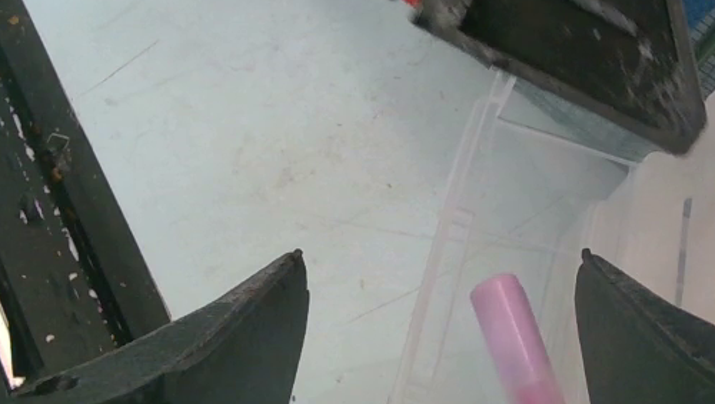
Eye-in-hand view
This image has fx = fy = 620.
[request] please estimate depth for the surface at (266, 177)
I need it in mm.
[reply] Estimated at 448 mm.
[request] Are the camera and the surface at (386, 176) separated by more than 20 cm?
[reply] yes
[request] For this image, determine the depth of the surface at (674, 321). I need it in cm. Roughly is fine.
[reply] 9 cm or so.
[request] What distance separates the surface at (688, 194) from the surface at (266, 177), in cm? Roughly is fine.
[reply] They're about 28 cm apart.
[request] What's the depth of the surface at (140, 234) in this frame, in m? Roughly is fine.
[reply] 0.43 m, roughly.
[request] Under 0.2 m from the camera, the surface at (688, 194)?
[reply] no
